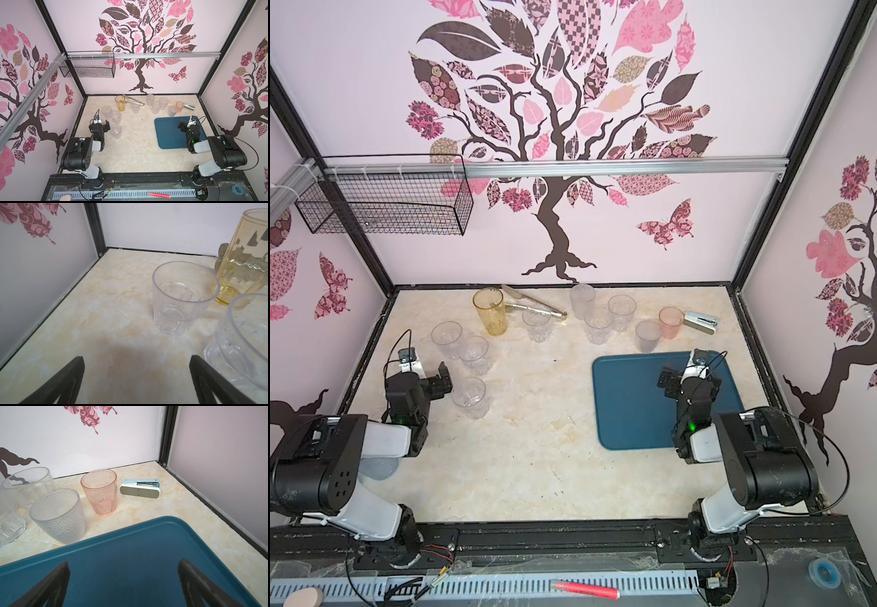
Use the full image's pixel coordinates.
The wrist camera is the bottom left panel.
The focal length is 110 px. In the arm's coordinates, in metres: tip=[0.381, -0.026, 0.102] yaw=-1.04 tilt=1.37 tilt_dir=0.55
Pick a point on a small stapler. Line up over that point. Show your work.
Small stapler: pixel (139, 487)
Going straight down, the gripper lands at: (130, 601)
Error right in the image ≈ 0.033 m
Error up in the image ≈ 0.210 m
Image right, in the arm's axes = (cos(yaw), sin(yaw)) = (cos(-1.04), sin(-1.04)) = (0.506, -0.862)
Image up, in the arm's axes = (-sin(yaw), cos(yaw)) = (0.862, 0.506)
Move = error right × image right + error up × image up = 0.033 × (0.506, -0.862) + 0.210 × (0.862, 0.506) = (0.198, 0.078) m
New position = tip + move = (0.381, -0.026) + (0.198, 0.078) = (0.579, 0.052) m
Length of the move = √(0.198² + 0.078²) = 0.213 m
Lined up to begin with (within 0.02 m)? 0.213 ≥ 0.02, so no
